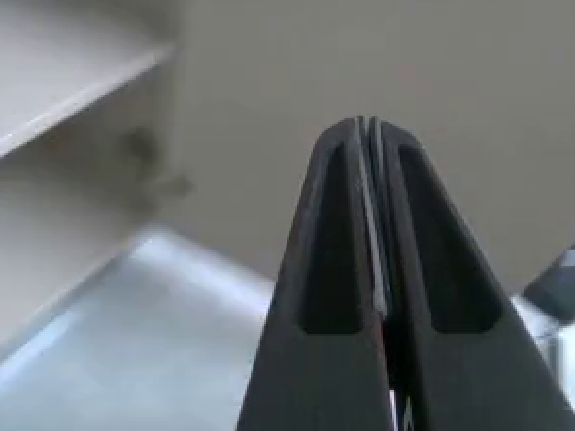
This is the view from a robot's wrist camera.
The spot at x=525, y=22 appears at a camera distance of 401mm.
The spot at x=546, y=327 appears at a camera distance of 990mm.
The spot at x=224, y=4 appears at a camera distance of 498mm.
The spot at x=142, y=245 appears at a camera distance of 913mm.
The spot at x=511, y=206 appears at a camera distance of 524mm.
The spot at x=24, y=125 appears at a camera distance of 488mm.
The spot at x=179, y=362 sits 847mm from the camera.
